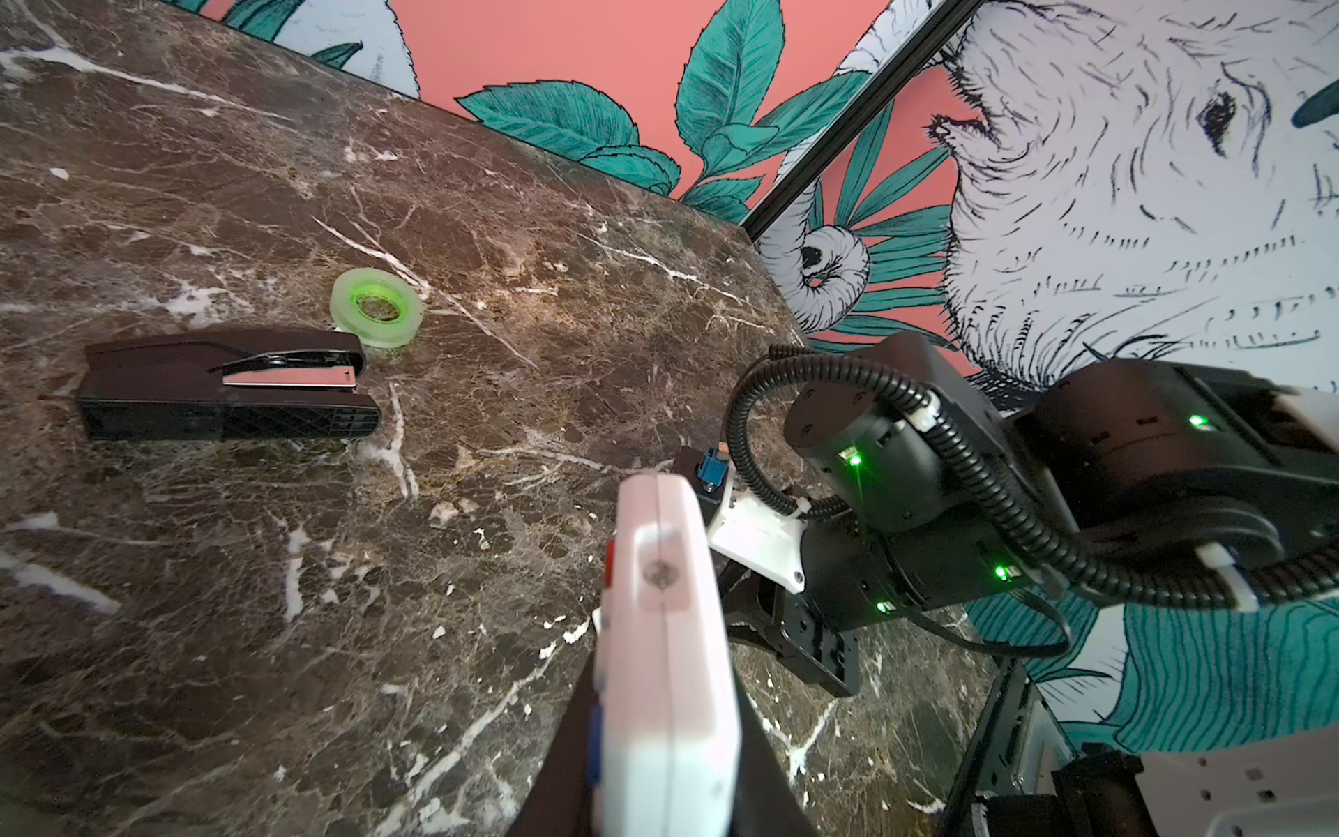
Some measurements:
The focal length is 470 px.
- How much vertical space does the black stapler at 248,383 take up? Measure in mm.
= 31
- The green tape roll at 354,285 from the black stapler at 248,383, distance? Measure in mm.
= 93
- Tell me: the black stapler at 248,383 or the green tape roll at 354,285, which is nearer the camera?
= black stapler
